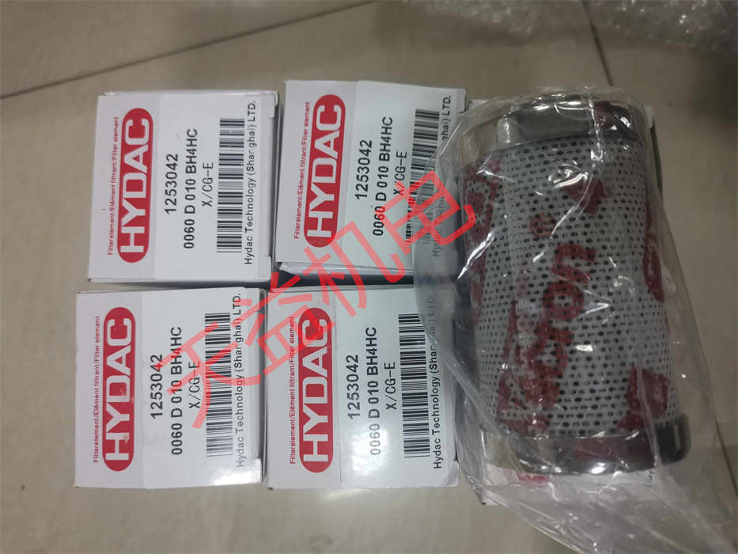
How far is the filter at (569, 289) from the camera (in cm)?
15.0
